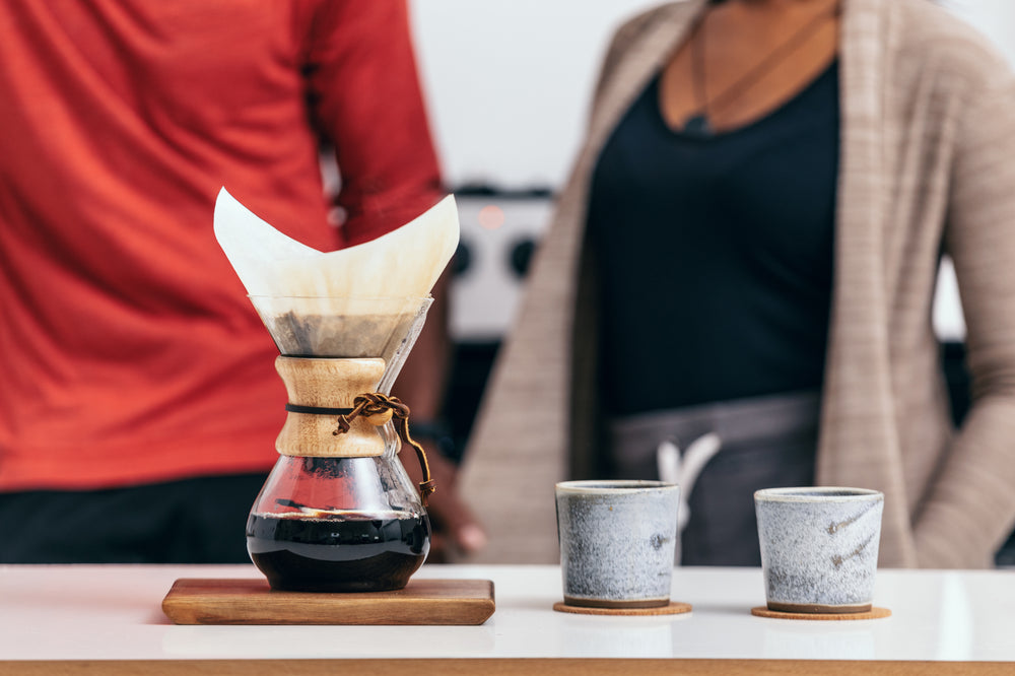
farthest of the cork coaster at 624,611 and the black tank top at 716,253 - The black tank top.
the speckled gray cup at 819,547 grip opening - 9cm.
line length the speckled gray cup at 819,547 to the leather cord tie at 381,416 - 33cm.
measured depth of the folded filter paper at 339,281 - 138cm.
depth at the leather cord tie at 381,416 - 138cm.
